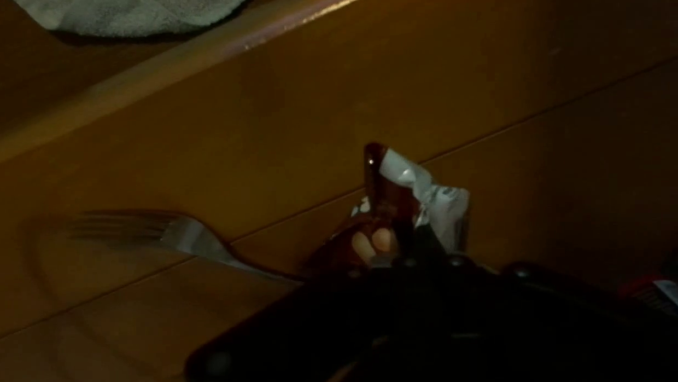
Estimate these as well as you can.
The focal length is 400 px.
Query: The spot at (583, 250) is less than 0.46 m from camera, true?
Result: Yes
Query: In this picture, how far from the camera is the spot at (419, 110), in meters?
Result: 0.19 m
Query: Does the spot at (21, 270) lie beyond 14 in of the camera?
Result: No
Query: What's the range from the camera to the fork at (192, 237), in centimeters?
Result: 20 cm
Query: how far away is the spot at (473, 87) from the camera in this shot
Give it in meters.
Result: 0.18 m
